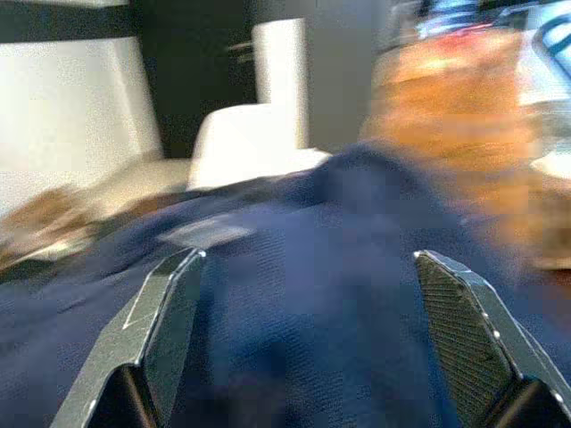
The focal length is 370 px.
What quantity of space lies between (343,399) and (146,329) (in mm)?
57

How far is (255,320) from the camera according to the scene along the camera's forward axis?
0.11m

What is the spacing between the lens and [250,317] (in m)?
0.11

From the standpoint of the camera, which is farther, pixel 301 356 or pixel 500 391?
pixel 301 356

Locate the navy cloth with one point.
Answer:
[303, 303]

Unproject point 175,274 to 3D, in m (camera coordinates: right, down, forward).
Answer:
(-0.027, 0.015, 0.089)

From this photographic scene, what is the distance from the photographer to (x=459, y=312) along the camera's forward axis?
8.6 centimetres

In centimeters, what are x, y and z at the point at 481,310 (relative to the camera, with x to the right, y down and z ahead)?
(4.1, 2.1, 7.9)

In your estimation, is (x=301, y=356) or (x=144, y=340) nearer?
(x=144, y=340)

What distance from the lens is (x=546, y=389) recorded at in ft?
0.21

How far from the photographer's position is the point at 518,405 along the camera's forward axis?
2.70 inches

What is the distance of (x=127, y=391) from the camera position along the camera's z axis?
6.7cm

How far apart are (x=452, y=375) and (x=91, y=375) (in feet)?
0.26

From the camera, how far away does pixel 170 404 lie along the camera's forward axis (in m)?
0.08

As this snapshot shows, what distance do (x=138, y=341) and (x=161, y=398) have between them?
15 millimetres

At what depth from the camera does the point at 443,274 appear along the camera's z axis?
96mm

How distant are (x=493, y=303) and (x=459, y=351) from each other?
0.047ft
